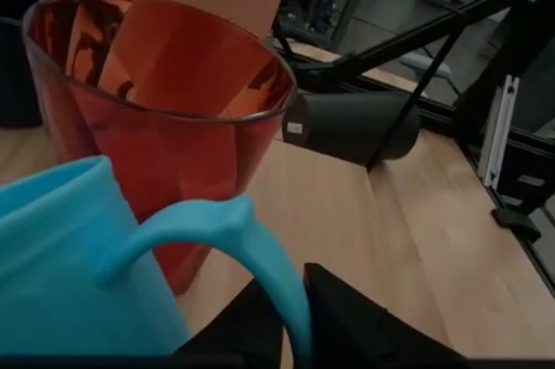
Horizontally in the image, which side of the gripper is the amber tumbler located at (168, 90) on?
left
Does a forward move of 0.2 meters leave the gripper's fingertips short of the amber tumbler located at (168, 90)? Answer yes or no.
No
